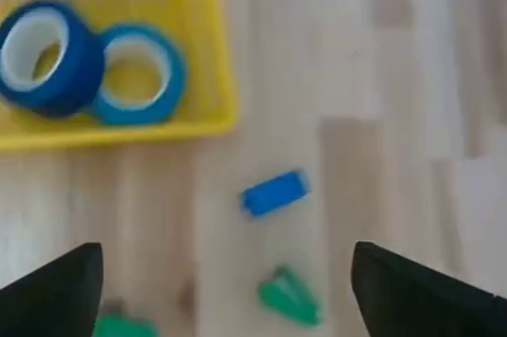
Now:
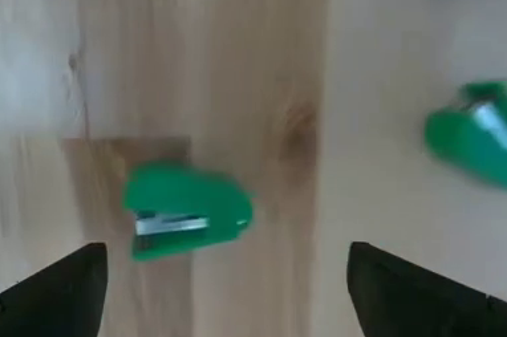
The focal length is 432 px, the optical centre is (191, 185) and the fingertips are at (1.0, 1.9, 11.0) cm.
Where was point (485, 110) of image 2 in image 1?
[280, 281]
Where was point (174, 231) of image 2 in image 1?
out of view
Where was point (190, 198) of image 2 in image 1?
[125, 331]
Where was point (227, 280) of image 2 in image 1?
out of view
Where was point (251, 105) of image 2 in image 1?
[158, 281]
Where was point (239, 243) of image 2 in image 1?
out of view
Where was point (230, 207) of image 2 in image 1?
[147, 336]
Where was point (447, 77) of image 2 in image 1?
[263, 264]
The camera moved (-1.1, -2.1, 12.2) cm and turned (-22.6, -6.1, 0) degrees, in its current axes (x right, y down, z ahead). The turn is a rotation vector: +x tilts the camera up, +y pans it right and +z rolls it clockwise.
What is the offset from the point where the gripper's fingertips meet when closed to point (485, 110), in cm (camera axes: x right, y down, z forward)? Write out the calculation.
Same point in image 1: (280, 281)
Lens distortion: small
With the camera's turn undone = (280, 281) rotated by (22.6, 6.1, 0) degrees = (329, 108)
Shift in x = 329 - 485 = -156 px
Pixels from centre = 329 - 191 = 138 px
Depth = (focal length · move right - pixels from centre · move ahead) / shift = (432 · (-1.1) - 138 · 12.2) / (-156) = (-475.2 - 1683.6) / (-156) = -2158.8 / (-156) = 13.8 cm
Right of the camera = (x - centre x) · depth / focal length = (485 - 191) · 13.8 / 432 = 9.4 cm
Down from the camera = (y - centre y) · depth / focal length = (110 - 185) · 13.8 / 432 = -2.4 cm
From the fingertips = (right, down, depth) - fingertips = (9.4, -2.4, 13.8) - (1.0, 1.9, 11.0) = (8.4, -4.3, 2.8) cm
Is that point where the fingertips would close? no
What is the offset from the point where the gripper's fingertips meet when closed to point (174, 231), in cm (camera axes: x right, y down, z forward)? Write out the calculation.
Same point in image 1: out of view, so can't triangulate
Estimated depth ≈ 13.0 cm
Right of the camera = (x - centre x) · depth / focal length = (174 - 191) · 13.0 / 432 = -0.5 cm
Down from the camera = (y - centre y) · depth / focal length = (231 - 185) · 13.0 / 432 = 1.4 cm
From the fingertips = (right, down, depth) - fingertips = (-0.5, 1.4, 13.0) - (1.0, 1.9, 11.0) = (-1.5, -0.5, 2.0) cm
Is that point where the fingertips would close? no
